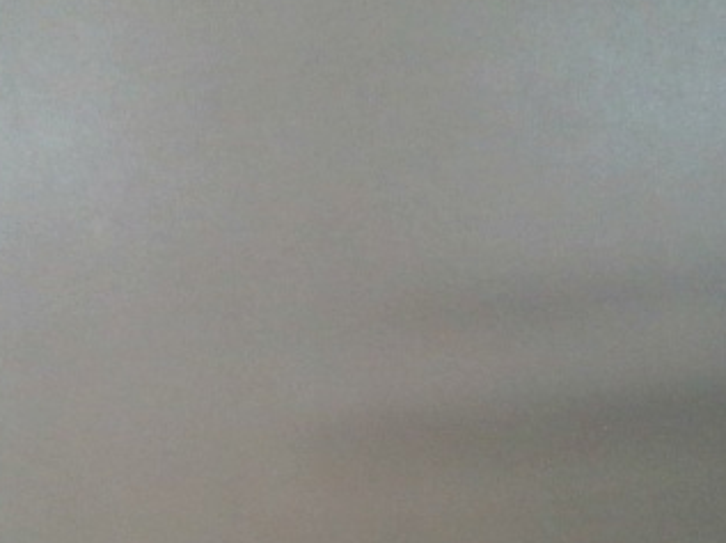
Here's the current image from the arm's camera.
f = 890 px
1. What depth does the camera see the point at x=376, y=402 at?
around 62.0 cm
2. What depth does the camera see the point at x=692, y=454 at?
around 65.1 cm
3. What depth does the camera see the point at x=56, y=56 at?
around 57.8 cm
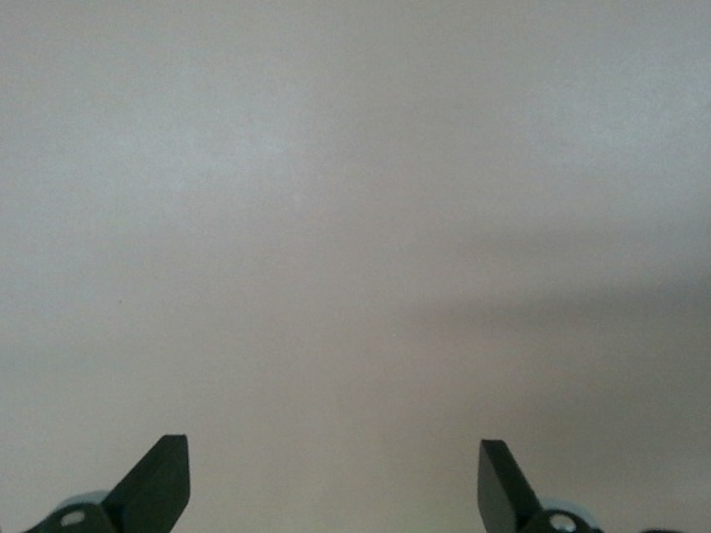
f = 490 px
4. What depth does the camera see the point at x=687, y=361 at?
around 61.5 cm
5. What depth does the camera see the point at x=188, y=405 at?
around 64.9 cm
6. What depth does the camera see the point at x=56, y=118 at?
around 60.0 cm
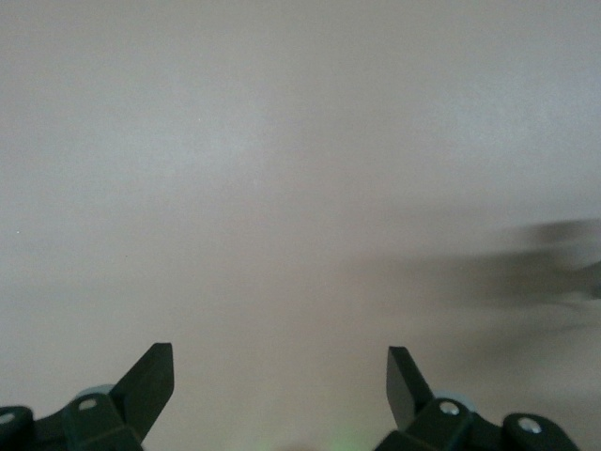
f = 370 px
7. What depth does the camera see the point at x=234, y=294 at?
around 63.9 cm
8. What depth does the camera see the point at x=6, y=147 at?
around 61.6 cm
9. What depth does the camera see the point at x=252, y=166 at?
around 60.6 cm
